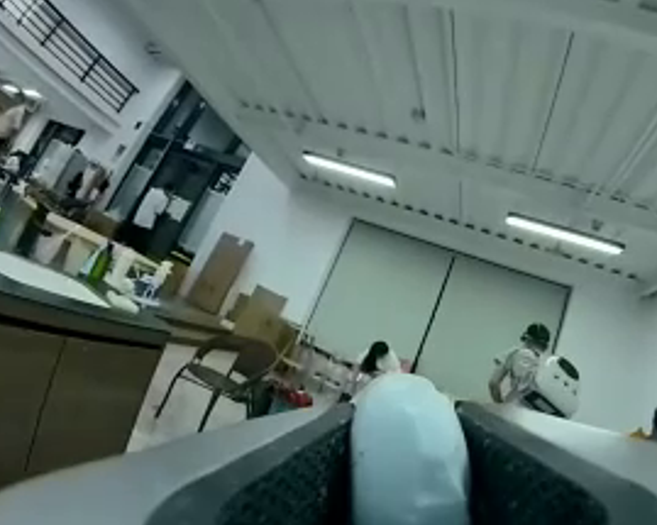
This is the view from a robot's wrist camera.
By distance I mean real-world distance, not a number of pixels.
From point (646, 391) to point (140, 382) it is 468 centimetres.
Seen from the camera, of point (484, 89) and point (531, 194) the further one is point (531, 194).
Seen from the camera, point (611, 203) lies at a depth of 265 centimetres.
Taking depth into account, point (545, 123) and point (484, 89) are 54 centimetres apart.
Taking point (545, 123) as the reference, point (646, 391) is farther away by 86 centimetres.
Checking point (140, 382) against point (252, 308), the one with less depth is point (140, 382).
The segment joining point (531, 194) and point (252, 308) has a length of 414 centimetres.
